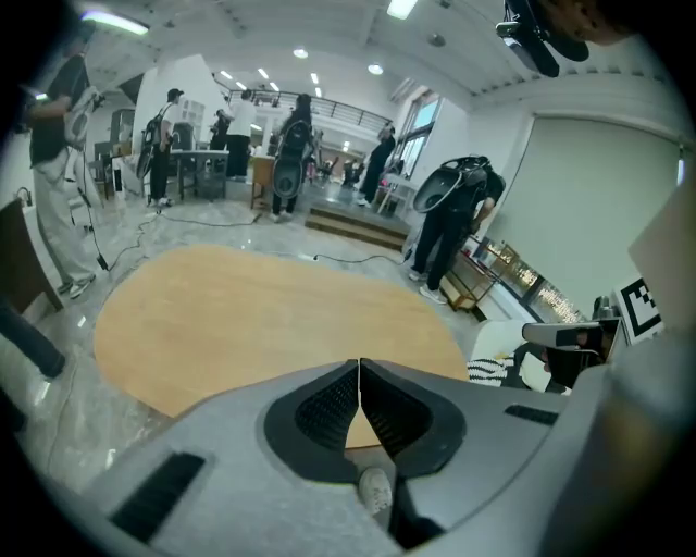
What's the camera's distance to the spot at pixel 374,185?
114.6 inches

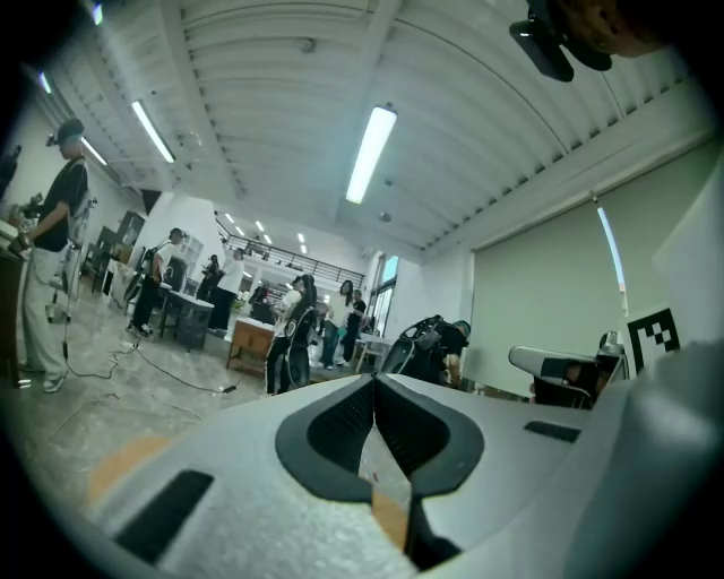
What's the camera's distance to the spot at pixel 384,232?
123.0 inches

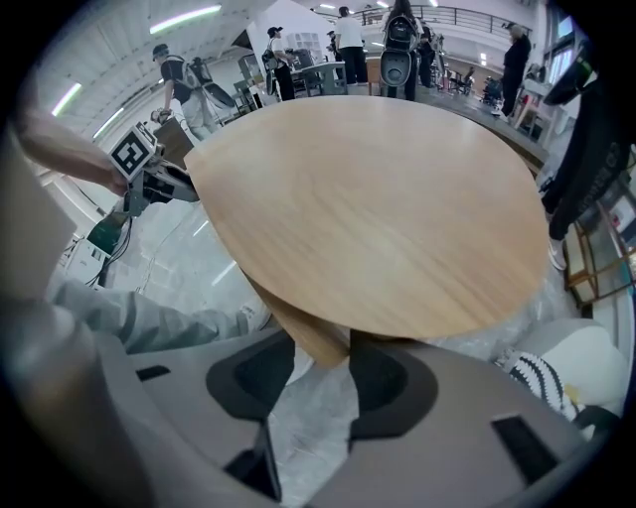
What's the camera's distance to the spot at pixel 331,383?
14.6 inches

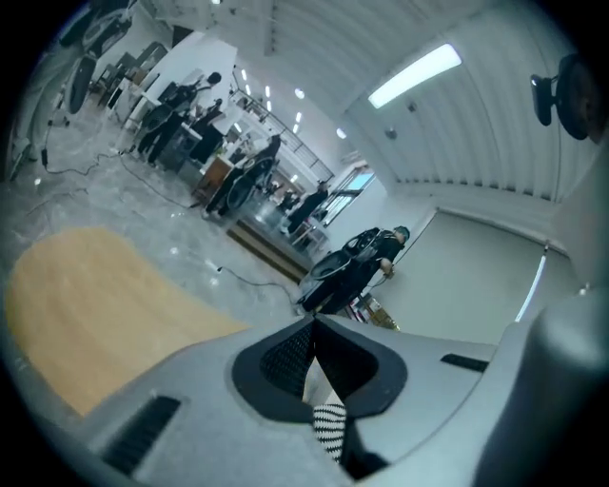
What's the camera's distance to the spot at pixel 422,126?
51.1 inches

